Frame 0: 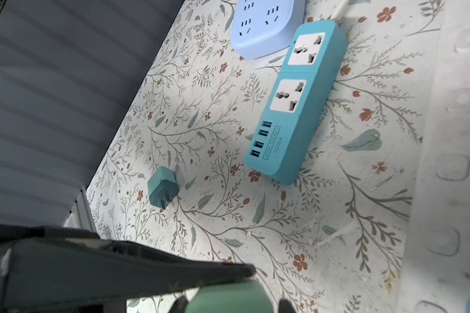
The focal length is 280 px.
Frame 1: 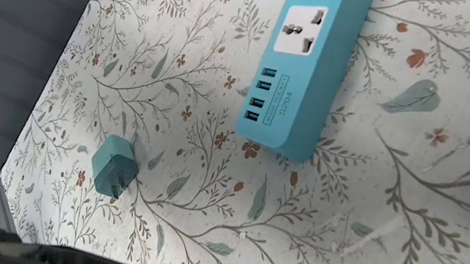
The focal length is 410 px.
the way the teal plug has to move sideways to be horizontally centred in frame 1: right.
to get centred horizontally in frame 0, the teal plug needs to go right.
